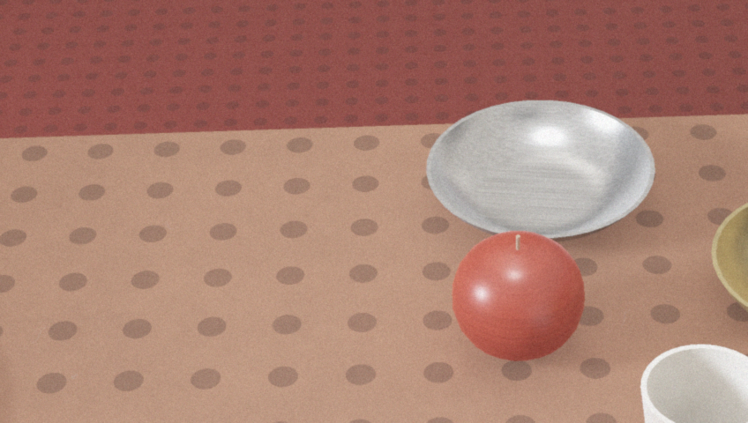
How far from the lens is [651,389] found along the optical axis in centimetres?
106.2

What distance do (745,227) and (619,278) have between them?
0.298ft

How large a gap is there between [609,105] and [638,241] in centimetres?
126.5

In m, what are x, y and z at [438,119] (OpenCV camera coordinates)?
(0.087, -0.124, 2.516)

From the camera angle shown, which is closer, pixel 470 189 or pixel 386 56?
pixel 470 189

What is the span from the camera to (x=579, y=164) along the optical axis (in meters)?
1.339

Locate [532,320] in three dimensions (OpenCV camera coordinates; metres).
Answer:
(0.097, 0.067, 1.141)

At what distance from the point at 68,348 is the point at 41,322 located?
3.4cm

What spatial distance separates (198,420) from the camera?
1161 mm

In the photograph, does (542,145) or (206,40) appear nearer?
(542,145)

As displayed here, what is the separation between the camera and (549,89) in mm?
2558

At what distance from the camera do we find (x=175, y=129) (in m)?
2.527

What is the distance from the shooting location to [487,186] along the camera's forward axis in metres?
1.326

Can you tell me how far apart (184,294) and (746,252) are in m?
0.376

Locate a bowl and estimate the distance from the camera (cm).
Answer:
(541, 169), 133.8 cm

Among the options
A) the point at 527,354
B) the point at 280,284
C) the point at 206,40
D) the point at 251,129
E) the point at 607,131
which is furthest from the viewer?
the point at 206,40

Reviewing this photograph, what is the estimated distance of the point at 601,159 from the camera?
1.334 m

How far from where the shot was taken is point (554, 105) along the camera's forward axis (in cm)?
135.7
